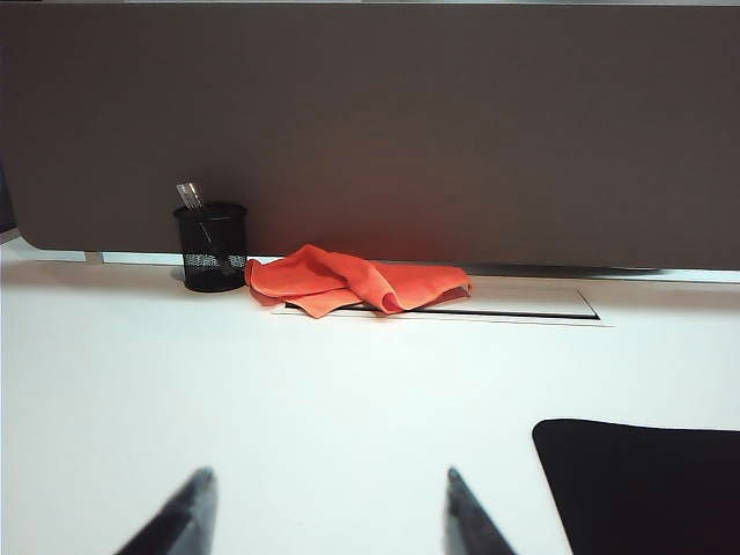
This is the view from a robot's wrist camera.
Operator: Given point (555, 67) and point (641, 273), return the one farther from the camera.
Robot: point (641, 273)
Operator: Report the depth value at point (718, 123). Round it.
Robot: about 25 inches
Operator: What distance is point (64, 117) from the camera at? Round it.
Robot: about 27 inches
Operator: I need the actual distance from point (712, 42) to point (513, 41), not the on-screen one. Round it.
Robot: about 9 inches
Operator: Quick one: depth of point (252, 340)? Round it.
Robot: about 22 inches
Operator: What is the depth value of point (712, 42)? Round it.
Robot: about 24 inches
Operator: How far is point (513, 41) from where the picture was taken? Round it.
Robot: about 24 inches
